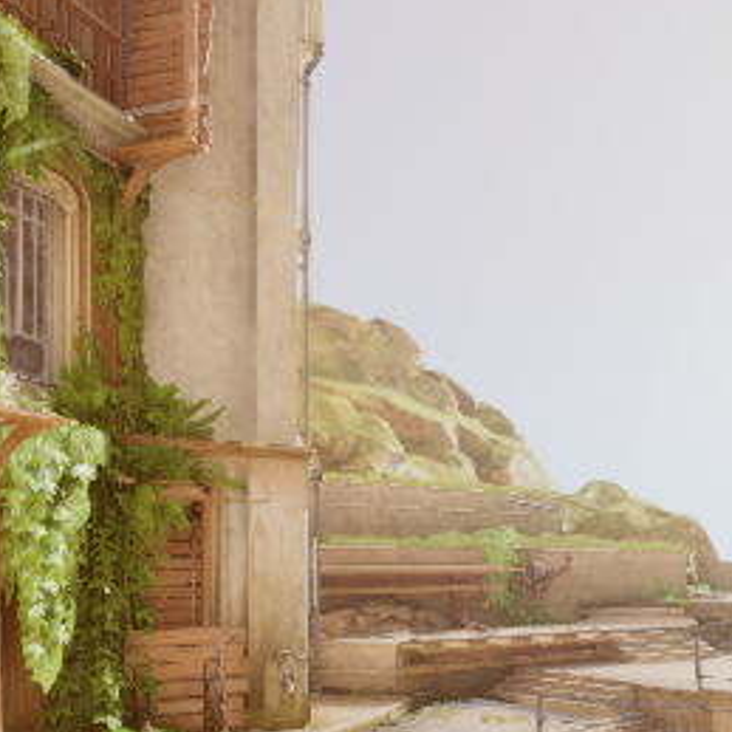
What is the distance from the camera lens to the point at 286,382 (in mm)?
15310

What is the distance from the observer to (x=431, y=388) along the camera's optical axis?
36.9m

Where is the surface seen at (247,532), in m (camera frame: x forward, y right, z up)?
(14.50, -1.85, -2.72)

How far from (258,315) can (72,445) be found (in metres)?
3.83

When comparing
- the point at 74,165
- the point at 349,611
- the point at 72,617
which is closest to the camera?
the point at 72,617

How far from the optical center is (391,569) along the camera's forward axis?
1949 cm

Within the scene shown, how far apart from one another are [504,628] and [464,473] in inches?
374

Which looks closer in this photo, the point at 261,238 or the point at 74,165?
the point at 74,165

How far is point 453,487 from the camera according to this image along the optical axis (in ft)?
80.2

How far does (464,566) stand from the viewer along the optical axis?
20.9 m

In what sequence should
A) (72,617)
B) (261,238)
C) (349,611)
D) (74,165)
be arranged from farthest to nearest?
(349,611) → (261,238) → (74,165) → (72,617)

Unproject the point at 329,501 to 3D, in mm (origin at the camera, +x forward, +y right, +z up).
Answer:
(21157, -803, -3254)

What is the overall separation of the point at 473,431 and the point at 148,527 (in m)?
21.6

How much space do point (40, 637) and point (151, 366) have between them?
4.48 metres

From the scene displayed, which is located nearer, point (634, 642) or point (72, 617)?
point (72, 617)

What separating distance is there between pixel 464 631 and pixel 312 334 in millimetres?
17415

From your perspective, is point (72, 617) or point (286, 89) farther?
point (286, 89)

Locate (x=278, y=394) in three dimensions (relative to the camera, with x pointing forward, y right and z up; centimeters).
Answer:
(1521, -135, -58)

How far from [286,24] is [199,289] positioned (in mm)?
4630

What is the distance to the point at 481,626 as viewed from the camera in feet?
64.9

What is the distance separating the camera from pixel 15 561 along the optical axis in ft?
38.8

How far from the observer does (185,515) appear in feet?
46.4

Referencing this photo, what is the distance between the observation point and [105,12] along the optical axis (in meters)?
14.9
